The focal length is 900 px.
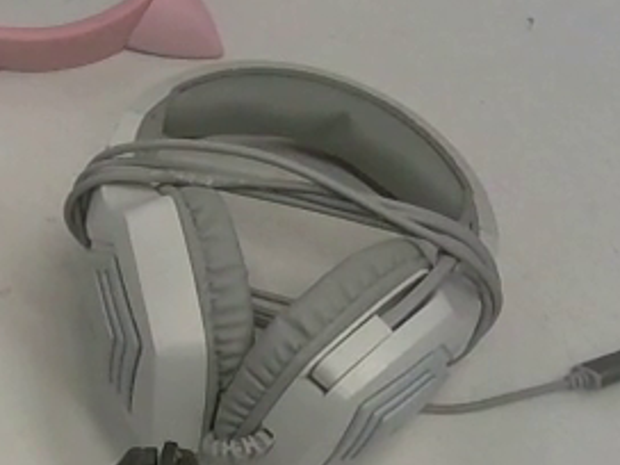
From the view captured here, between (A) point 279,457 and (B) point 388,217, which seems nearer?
(A) point 279,457

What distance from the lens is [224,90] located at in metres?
0.432

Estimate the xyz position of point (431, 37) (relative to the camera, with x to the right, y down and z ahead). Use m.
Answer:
(0.066, -0.106, 0.530)

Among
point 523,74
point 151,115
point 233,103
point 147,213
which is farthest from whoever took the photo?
point 523,74

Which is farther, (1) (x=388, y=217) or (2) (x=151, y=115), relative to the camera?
(2) (x=151, y=115)

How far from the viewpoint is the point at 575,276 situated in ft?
1.497

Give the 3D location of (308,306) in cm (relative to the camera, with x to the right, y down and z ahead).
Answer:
(-0.1, 2.6, 31.2)

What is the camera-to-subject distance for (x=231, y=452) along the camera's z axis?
0.304 meters

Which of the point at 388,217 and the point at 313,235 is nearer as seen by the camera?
the point at 388,217

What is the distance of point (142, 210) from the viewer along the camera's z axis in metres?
0.334

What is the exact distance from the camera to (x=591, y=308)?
447 mm

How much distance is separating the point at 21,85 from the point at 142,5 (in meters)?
0.077

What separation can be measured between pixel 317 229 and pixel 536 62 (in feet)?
0.555

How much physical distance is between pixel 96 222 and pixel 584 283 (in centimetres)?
24.2

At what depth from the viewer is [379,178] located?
44.8 cm

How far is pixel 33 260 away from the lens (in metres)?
0.423

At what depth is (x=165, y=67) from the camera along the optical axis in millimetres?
497

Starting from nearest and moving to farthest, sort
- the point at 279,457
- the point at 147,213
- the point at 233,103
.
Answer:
1. the point at 279,457
2. the point at 147,213
3. the point at 233,103

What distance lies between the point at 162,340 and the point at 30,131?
0.201 metres

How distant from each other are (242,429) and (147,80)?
242mm

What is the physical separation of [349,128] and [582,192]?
13.1 cm

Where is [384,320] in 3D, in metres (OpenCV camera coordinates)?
(0.025, 0.031, 0.319)

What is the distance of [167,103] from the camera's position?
411mm
